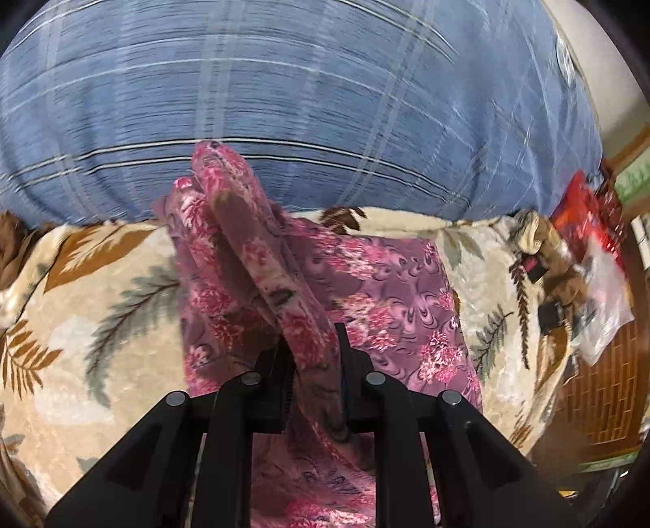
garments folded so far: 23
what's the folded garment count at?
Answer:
23 garments have been folded so far.
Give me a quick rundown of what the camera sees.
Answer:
A black gripper is holding a crumpled pinkish-purple floral cloth over a beige fabric with a leaf pattern. A blue plaid cushion-like item lies across the top. On the right there's some clutter, including red and clear plastic and a brown woven-looking surface.
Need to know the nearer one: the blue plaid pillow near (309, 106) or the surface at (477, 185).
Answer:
blue plaid pillow near (309, 106)
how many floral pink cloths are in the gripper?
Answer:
There is one floral pink cloth in the gripper.
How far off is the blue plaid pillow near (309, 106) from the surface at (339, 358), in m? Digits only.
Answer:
0.176
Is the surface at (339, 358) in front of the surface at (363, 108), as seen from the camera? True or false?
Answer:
true
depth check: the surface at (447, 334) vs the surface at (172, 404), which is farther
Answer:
surface at (447, 334)
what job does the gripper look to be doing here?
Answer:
Picking up or handling a cloth
